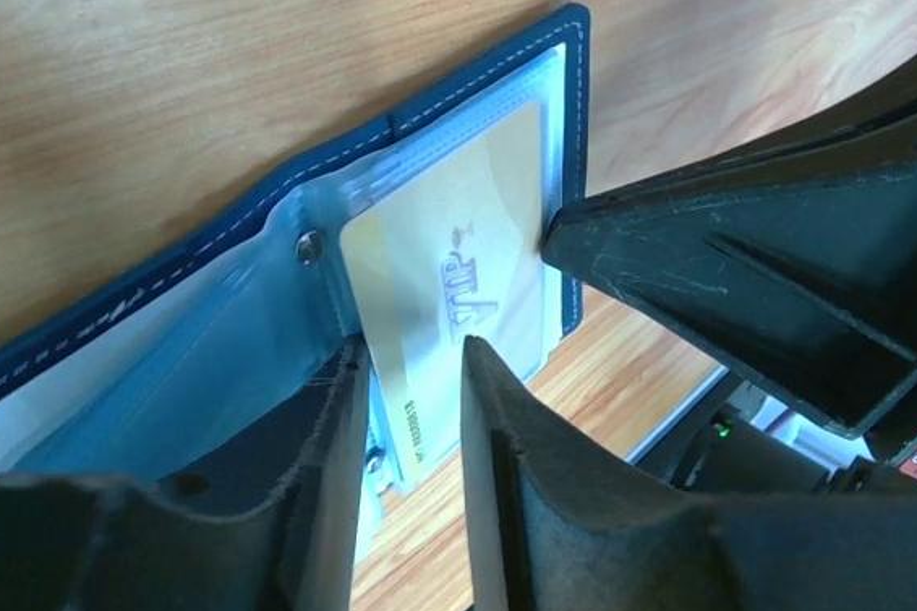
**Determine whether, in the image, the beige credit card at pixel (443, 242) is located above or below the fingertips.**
above

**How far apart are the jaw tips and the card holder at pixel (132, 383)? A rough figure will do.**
about 6 centimetres

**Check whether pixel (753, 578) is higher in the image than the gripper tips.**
no

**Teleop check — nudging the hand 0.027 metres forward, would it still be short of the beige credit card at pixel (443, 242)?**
no

